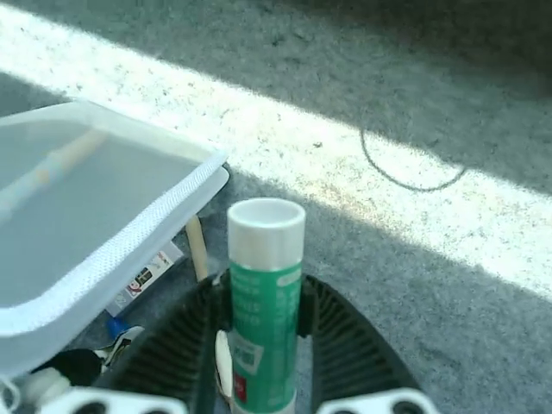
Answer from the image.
Prompt: What distance is there between the spot at <380, 122> and the green glue stick seen at <265, 250> in centimeters?
Response: About 23.1 cm

Prompt: From the camera, how far is the green glue stick seen at <265, 250> in centimeters?
Response: About 10.3 cm

Prompt: which of the spot at <443, 72> and the spot at <233, 286> does the camera see from farther away
Response: The spot at <443, 72>

Prompt: From the camera, how far is the spot at <175, 56> in centimeters?
Response: About 31.0 cm

Prompt: What distance separates the spot at <435, 134> from the camera in centimeters?
Response: About 30.4 cm

Prompt: When you look at this picture and think about how far things are from the camera, which would you say is nearer, the spot at <231, 289> or the spot at <373, 235>?
Response: The spot at <231, 289>

Prompt: what depth is the spot at <380, 122> at
Measure in centimeters.
Response: About 30.5 cm

